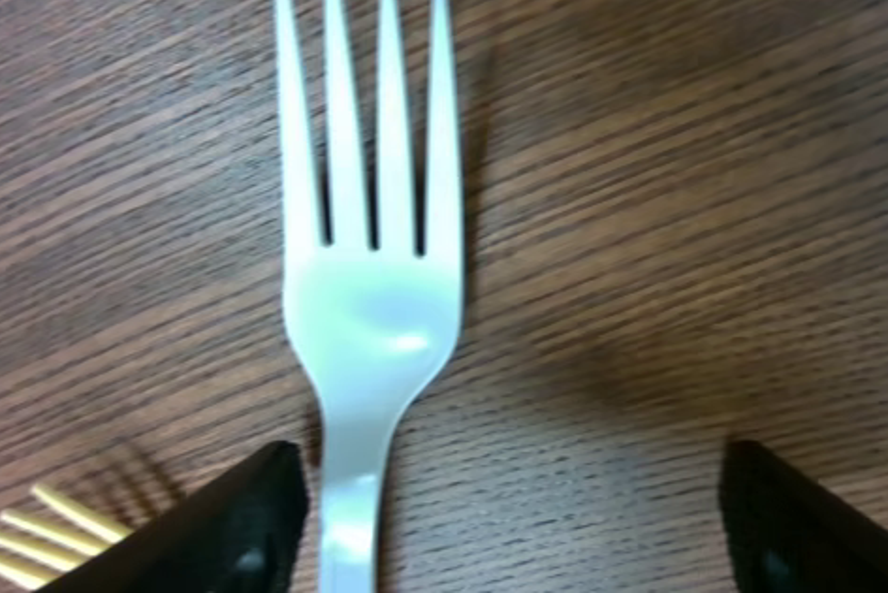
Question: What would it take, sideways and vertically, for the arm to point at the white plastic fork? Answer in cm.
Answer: Slide 2.1 cm left and 2.5 cm up.

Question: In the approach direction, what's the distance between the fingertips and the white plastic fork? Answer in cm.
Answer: 1.0 cm along the approach axis.

